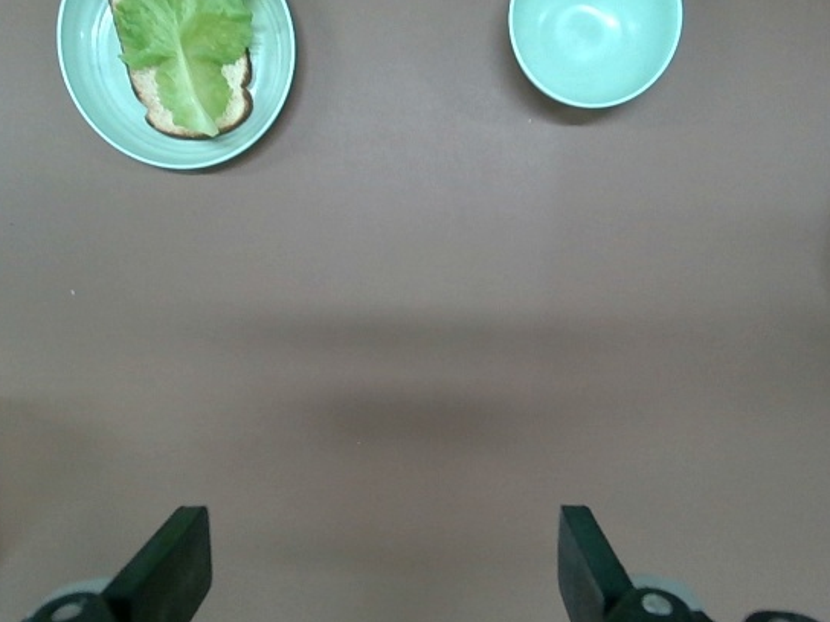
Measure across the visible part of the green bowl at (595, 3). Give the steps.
Real size ≈ 13.4 cm
Opposite edges: (508, 16), (681, 16)
Apparent size = 681 - 508 = 173 px
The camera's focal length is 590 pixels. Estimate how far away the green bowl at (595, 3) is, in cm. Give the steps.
Depth = focal length * real size / apparent size = 590 * 13.4 / 173 = 45.7 cm
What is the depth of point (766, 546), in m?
0.574
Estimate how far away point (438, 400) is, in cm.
55.5
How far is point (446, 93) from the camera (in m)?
0.515
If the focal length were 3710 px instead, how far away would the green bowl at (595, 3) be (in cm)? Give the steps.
Depth = focal length * real size / apparent size = 3710 * 13.4 / 173 = 287.4 cm
